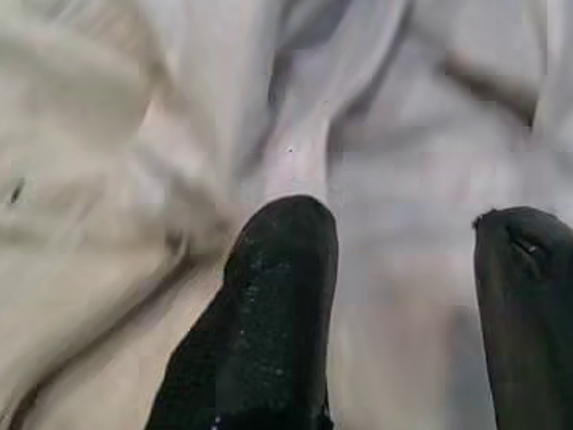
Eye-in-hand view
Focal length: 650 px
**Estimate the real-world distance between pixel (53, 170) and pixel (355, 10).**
168 millimetres.

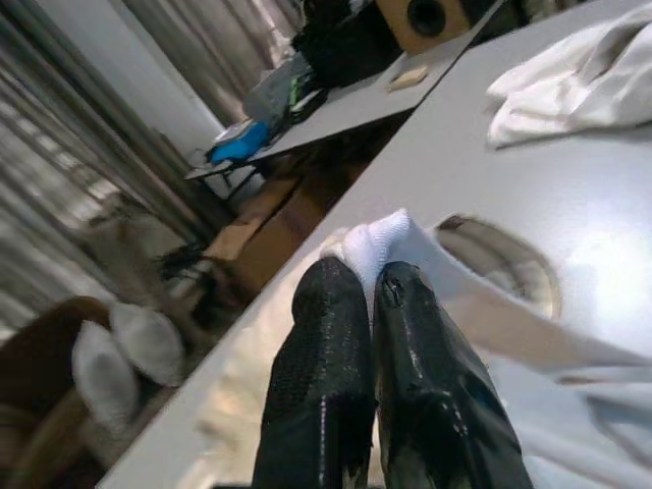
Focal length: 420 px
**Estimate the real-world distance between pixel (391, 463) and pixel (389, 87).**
1067 millimetres.

